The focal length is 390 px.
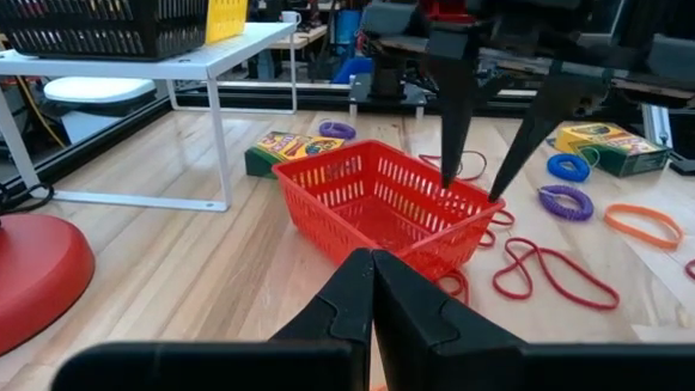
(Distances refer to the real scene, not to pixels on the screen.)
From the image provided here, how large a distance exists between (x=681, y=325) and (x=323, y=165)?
0.283 metres

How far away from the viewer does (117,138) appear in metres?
0.520

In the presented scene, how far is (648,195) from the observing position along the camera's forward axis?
16.23 inches

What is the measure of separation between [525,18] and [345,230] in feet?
0.524

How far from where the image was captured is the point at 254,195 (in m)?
0.400

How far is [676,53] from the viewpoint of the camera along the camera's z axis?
0.579 feet

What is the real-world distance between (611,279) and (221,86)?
65.2cm

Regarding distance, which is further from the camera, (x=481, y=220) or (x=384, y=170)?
(x=384, y=170)

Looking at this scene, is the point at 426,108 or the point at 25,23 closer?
the point at 25,23

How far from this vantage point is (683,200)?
1.332 ft

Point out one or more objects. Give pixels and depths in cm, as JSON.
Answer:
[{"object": "bin", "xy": [370, 191], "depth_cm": 39.3}]

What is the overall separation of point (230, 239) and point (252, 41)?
220 millimetres

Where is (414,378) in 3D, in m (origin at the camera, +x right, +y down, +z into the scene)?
(0.011, 0.031, 0.066)

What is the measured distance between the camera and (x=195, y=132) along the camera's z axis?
0.560 meters

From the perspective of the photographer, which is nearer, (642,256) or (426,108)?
(642,256)

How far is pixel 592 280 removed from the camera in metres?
0.292

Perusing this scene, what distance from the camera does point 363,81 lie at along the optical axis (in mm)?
705

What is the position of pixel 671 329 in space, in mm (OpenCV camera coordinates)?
(211, 87, 254)
